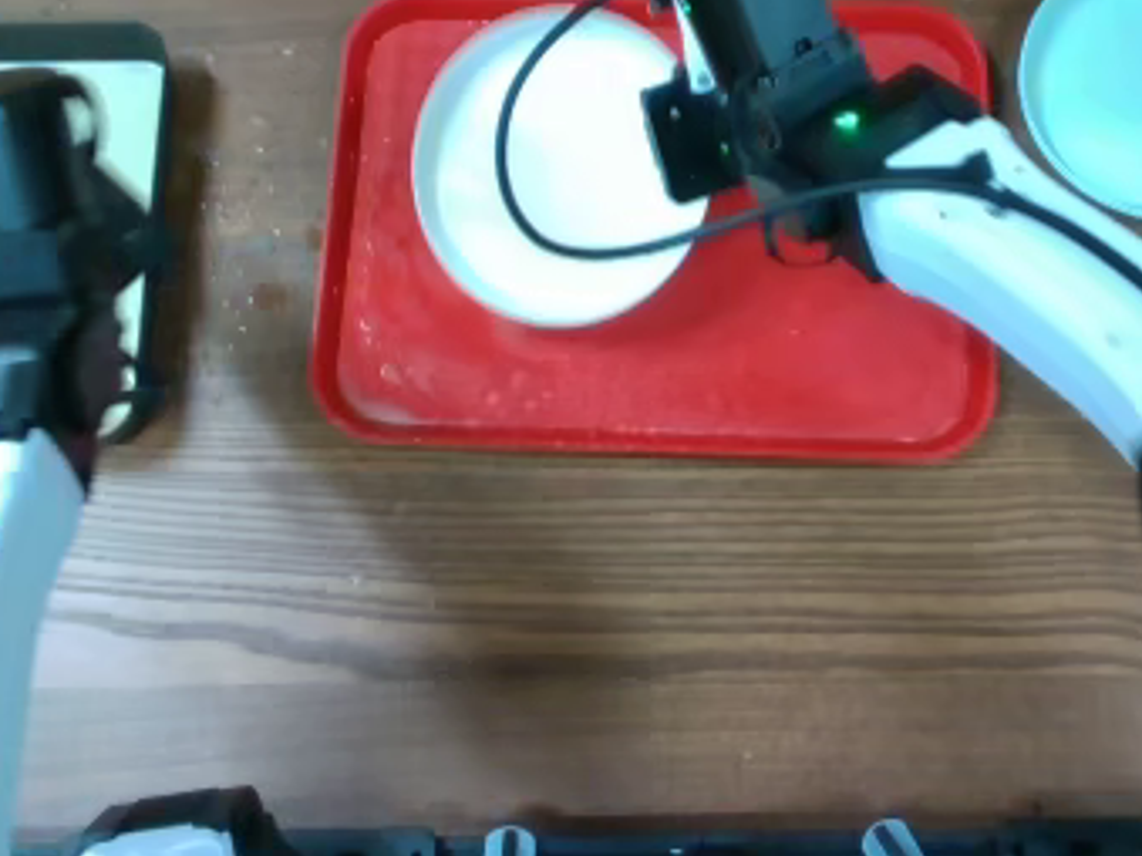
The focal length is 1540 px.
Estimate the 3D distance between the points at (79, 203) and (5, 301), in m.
0.046
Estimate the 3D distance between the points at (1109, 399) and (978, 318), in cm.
8.8
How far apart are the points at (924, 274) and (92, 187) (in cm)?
32.6
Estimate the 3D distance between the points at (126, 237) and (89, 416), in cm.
18.0
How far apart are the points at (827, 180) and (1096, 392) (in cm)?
15.6
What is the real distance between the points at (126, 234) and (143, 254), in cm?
1.2
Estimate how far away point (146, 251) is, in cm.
70.7
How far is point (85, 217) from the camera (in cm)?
59.5
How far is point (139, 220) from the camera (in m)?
0.702
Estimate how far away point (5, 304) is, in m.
0.575
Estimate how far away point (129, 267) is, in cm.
70.7
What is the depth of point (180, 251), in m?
0.713
